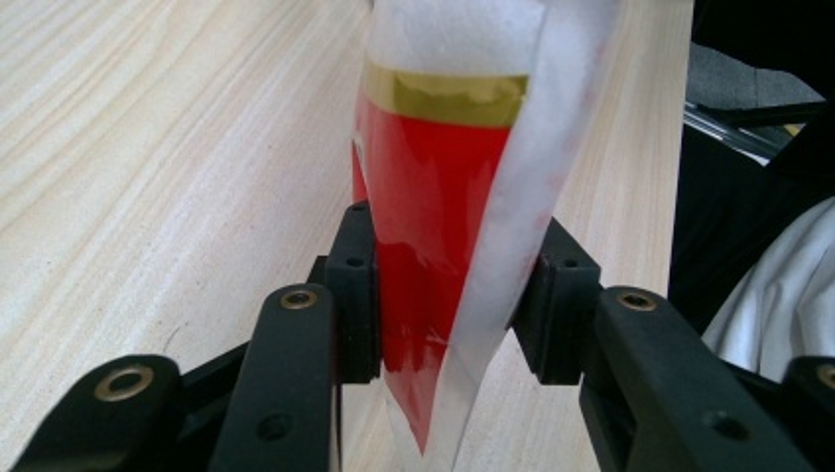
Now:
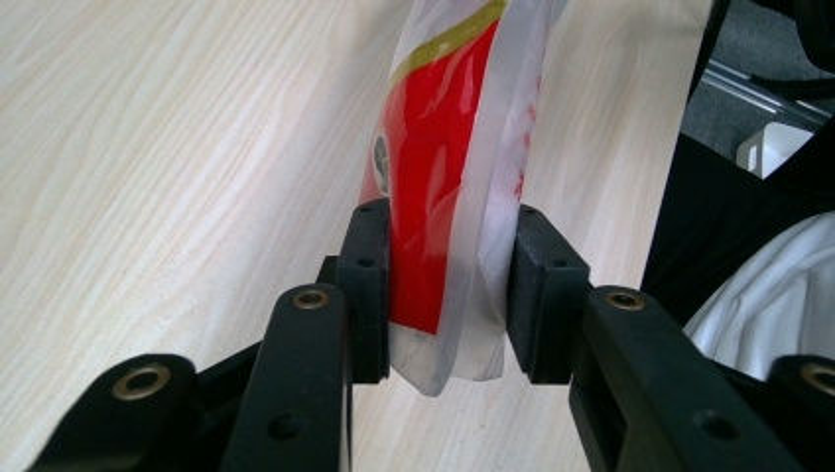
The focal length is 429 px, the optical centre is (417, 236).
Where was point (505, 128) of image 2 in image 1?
moved
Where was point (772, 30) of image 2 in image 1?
[710, 65]
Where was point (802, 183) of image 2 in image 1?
[802, 169]
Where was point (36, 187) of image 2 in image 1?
out of view
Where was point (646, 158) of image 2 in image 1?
[655, 111]
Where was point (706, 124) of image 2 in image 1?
hidden
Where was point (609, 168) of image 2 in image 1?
[613, 120]
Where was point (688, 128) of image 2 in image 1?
hidden
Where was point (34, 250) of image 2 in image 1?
out of view
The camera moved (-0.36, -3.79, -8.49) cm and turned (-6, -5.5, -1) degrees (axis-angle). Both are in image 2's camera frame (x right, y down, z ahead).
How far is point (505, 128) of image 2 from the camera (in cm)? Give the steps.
Same point in image 1: it moved, so can't triangulate
Estimated depth ≈ 8.7 cm
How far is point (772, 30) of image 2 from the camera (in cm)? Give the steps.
Same point in image 1: (710, 65)
Lens distortion: small
Without the rotation = (710, 65) rotated by (6, 5.5, 1) degrees = (796, 1)
Disparity in y = 1 - 30 = -29 px
Pixels from centre = 1 - 236 = -235 px
Depth = (focal length × move down - pixels from centre × move ahead) / disparity = (429 × (-3.79) - (-235) × (-8.49)) / (-29) = (-1625.91 - 1995.15) / (-29) = -3621.06 / (-29) = 124.9 cm
